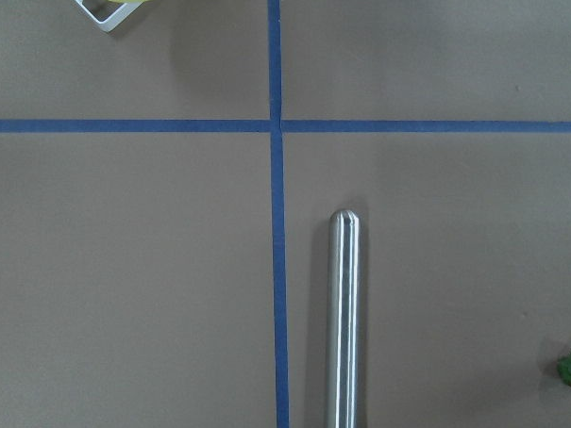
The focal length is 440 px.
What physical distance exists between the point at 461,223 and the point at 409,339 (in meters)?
0.104

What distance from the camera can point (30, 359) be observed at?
1.054 ft

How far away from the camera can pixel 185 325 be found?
1.098ft

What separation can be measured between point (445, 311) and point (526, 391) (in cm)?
9.9

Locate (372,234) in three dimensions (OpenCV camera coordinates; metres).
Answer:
(0.070, 0.016, 0.354)

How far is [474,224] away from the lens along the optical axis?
0.364m

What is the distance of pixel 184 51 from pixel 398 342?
0.286 meters

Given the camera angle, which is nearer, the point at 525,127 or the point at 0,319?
the point at 0,319

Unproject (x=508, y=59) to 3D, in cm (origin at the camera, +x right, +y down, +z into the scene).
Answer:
(18.6, -12.9, 37.0)

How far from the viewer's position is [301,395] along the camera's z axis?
34.4cm

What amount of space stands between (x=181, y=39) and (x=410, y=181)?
0.212 m

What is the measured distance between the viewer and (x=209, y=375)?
33.6cm

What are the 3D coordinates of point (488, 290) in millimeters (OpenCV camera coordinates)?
(168, 64, 364)

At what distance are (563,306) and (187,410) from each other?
321 millimetres

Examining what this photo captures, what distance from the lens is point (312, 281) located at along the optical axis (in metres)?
0.347

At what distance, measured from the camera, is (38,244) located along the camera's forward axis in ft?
1.063

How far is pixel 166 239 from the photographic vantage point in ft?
1.098

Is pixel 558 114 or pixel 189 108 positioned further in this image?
pixel 558 114

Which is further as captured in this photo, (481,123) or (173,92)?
(481,123)

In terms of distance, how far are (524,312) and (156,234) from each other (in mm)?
308

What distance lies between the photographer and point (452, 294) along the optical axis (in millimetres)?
360
